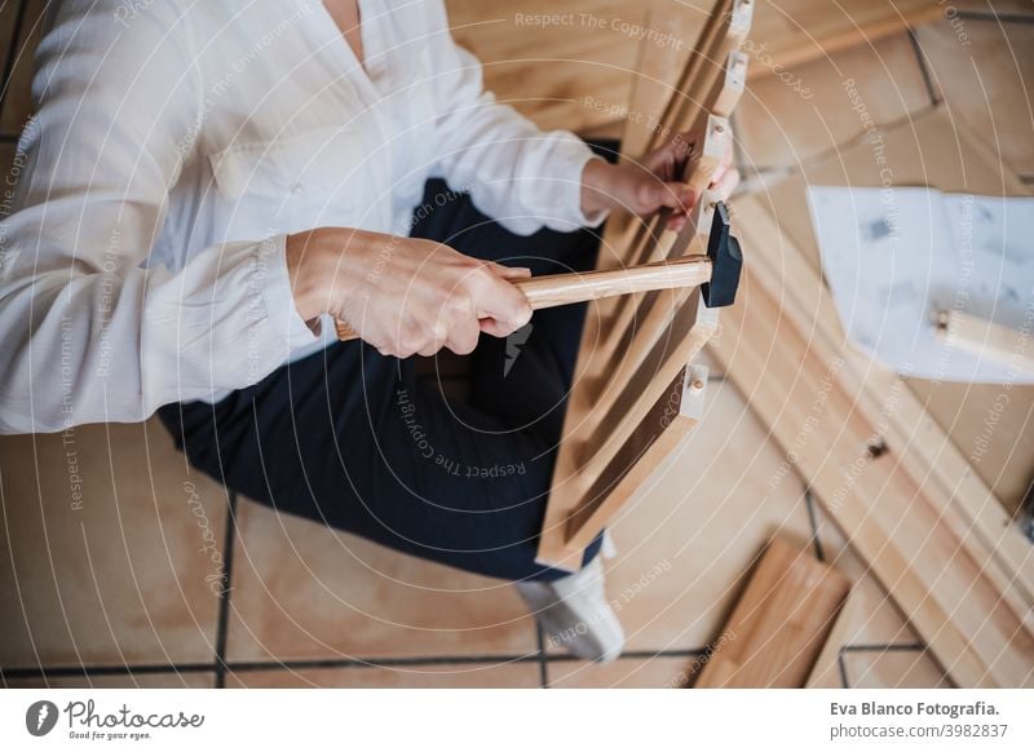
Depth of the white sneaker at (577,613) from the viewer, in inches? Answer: 40.9
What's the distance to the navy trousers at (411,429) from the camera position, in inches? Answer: 36.9
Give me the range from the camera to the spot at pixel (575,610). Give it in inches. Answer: 40.9
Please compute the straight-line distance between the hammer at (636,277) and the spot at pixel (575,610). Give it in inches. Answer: 17.0
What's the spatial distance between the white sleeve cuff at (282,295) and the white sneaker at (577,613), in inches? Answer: 19.9
